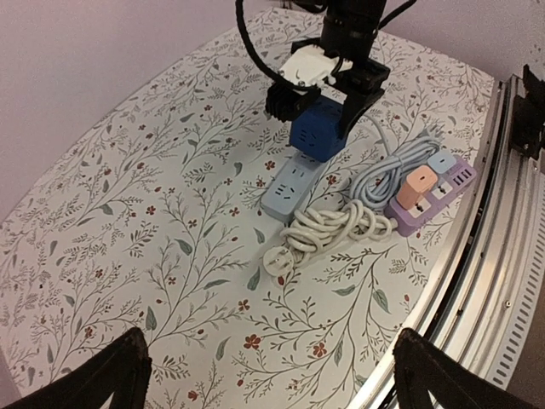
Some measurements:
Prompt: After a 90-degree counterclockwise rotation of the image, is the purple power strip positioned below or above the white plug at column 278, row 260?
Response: Above

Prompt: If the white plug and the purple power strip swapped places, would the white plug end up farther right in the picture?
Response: Yes

